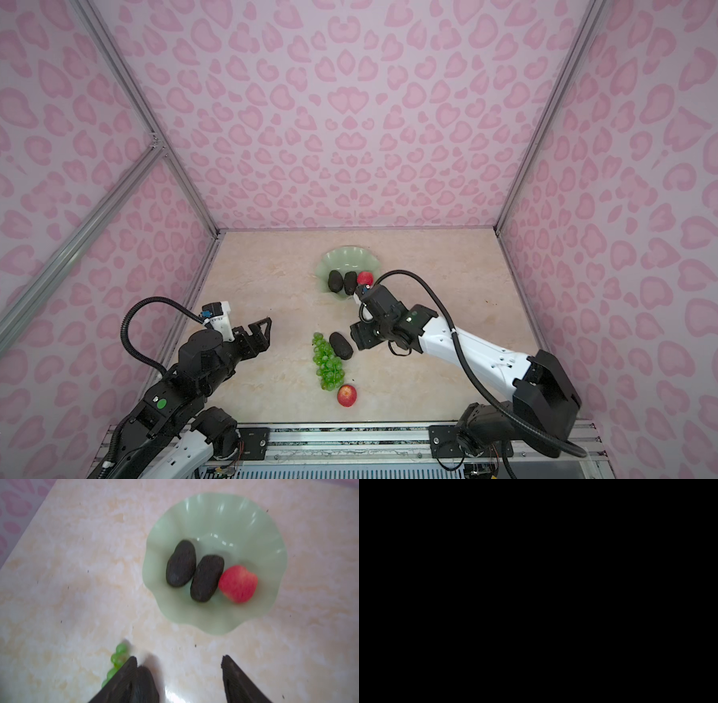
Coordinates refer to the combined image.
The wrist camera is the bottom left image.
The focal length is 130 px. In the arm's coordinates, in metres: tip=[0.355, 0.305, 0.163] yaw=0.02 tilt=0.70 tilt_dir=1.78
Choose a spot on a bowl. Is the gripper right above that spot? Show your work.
Bowl: at (223, 514)
Where the gripper would land: (189, 637)
Offset right in the picture: about 0.071 m
Offset up in the picture: about 0.210 m
Picture right, in the arm's axes = (cos(yaw), sin(yaw)) = (cos(0.02), sin(0.02)) = (1.000, 0.020)
Picture up, in the arm's axes = (-sin(yaw), cos(yaw)) = (-0.020, 1.000)
Move = offset right * picture right + offset up * picture up = 0.071 * (1.000, 0.020) + 0.210 * (-0.020, 1.000) = (0.067, 0.211) m
Target = tip + move = (0.355, 0.305) + (0.067, 0.211) = (0.422, 0.516) m
Length of the move = sqrt(0.067^2 + 0.211^2) = 0.221 m
Lined up (within 0.02 m)? 0.221 >= 0.02, so no
